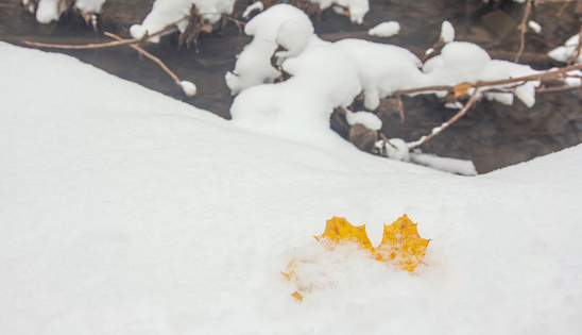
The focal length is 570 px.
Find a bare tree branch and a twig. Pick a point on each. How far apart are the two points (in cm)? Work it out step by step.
Bare tree branch: at (150, 57), depth: about 105.3 cm
Twig: at (103, 45), depth: about 102.8 cm
Difference across the image: about 8.0 cm
Depth difference = 105.3 - 102.8 = 2.5 cm
Total distance = sqrt(difference across the image^2 + depth difference^2) = sqrt(8.0^2 + 2.5^2) = 8.4 cm
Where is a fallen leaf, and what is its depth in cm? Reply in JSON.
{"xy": [388, 250], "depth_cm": 49.4}
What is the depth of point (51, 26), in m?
1.118
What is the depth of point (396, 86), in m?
0.997
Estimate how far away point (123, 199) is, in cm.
55.8
